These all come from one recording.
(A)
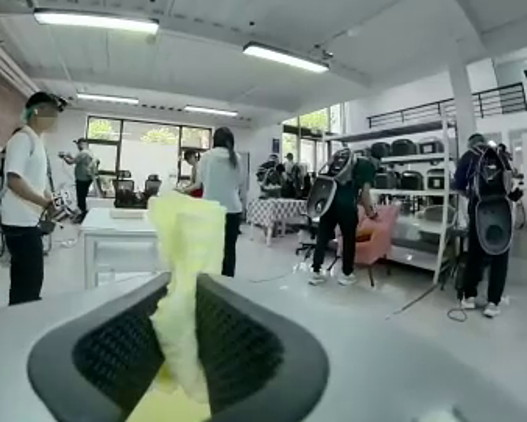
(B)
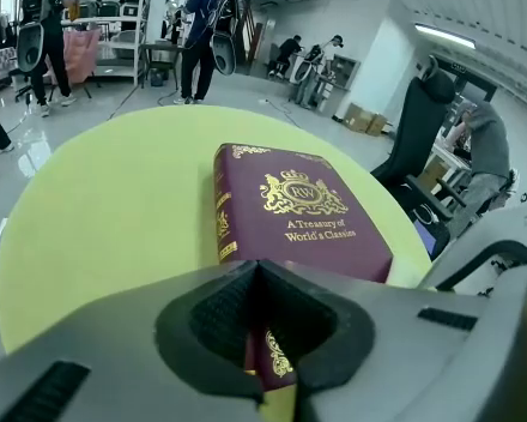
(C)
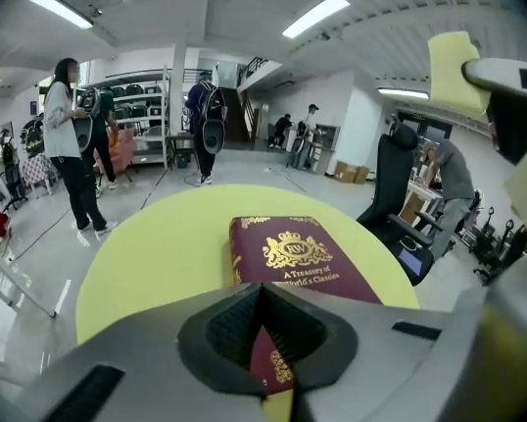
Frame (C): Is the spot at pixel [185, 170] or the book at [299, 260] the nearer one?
It's the book at [299, 260].
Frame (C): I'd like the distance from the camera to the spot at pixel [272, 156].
Estimated at 3.81 metres.
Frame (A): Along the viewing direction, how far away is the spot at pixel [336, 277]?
Its depth is about 2.82 metres.
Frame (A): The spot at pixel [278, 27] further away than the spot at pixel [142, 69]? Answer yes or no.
No.
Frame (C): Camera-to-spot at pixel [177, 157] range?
Close to 2.53 metres.
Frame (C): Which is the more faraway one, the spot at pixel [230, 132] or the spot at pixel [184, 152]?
I think the spot at pixel [230, 132].
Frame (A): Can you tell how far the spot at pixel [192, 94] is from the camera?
The camera is 3.80 metres from the spot at pixel [192, 94].
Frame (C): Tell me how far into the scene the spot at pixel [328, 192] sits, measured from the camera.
About 2.72 metres.
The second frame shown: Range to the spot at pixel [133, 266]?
Depth: 0.13 metres.
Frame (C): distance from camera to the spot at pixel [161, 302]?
Around 0.14 metres.
